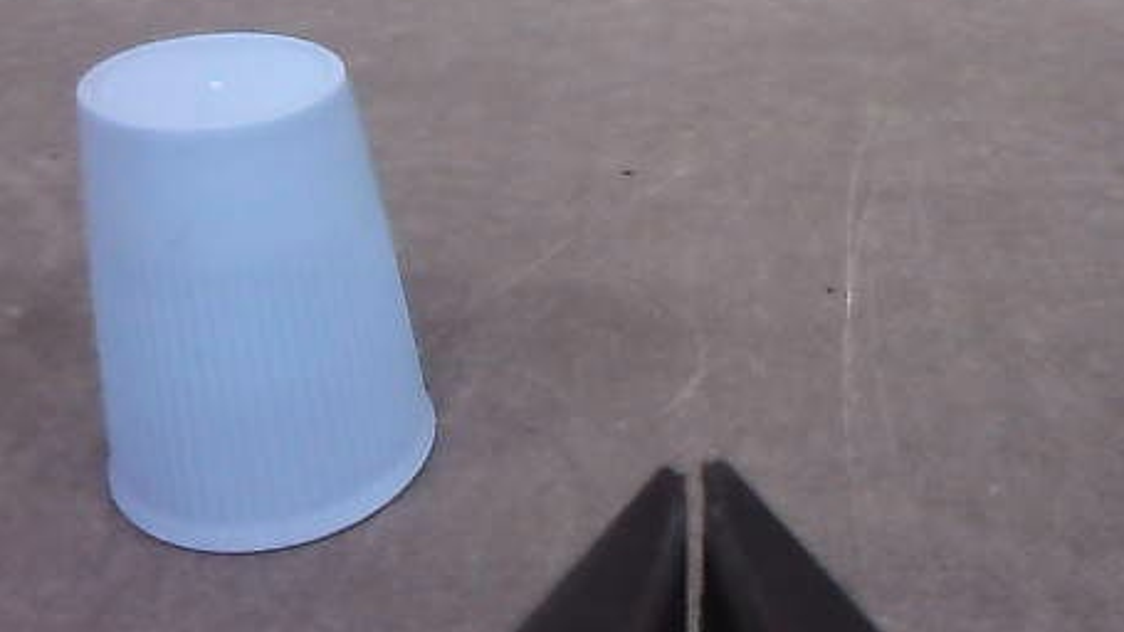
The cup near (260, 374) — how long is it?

approx. 12.6 cm

